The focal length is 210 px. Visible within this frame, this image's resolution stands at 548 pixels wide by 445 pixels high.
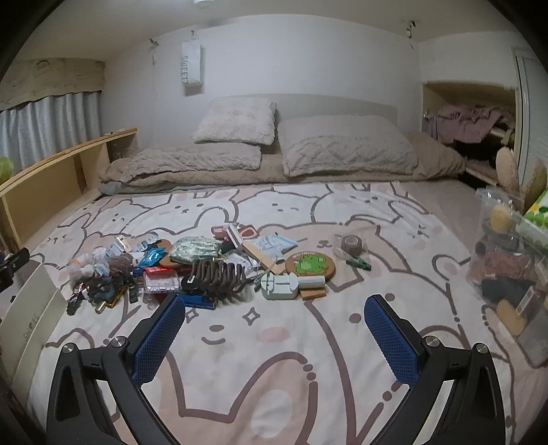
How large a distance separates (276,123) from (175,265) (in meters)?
1.02

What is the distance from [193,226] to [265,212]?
210 millimetres

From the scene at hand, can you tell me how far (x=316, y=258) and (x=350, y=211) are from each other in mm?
253

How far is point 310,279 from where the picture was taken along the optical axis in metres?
0.34

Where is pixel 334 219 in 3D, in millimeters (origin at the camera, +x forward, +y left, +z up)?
(562, -159, 43)

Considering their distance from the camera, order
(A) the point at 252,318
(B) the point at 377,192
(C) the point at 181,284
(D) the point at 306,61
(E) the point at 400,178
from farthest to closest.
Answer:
(D) the point at 306,61
(E) the point at 400,178
(B) the point at 377,192
(C) the point at 181,284
(A) the point at 252,318

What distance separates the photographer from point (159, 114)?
1023mm

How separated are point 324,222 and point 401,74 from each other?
50.75 inches

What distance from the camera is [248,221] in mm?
567

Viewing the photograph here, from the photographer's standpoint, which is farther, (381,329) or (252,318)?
(252,318)

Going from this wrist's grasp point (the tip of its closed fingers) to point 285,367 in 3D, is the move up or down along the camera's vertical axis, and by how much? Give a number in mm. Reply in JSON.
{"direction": "down", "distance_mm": 131}

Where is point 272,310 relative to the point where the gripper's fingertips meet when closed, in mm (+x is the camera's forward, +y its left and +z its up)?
(187, 7, -81)

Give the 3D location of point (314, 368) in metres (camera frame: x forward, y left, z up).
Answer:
(0.226, -0.049, -0.167)

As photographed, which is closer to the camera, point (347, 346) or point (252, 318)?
point (347, 346)

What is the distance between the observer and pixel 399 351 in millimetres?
67

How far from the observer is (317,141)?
0.84 m

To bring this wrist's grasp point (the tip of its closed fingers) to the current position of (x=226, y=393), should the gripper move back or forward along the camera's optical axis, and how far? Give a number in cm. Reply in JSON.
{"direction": "forward", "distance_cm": 6.8}

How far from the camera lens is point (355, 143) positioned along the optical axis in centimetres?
83.2

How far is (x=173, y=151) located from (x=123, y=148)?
658mm

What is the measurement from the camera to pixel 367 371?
0.21m

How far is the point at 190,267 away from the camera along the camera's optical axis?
377 mm

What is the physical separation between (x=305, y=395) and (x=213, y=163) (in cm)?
85.1

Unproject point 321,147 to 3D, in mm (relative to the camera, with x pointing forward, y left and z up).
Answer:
(824, -190, 370)

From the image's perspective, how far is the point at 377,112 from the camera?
106.3cm

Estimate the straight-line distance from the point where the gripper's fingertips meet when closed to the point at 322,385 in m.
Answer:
0.17

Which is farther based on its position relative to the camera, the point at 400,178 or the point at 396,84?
the point at 396,84

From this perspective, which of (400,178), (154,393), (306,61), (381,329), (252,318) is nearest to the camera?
(381,329)
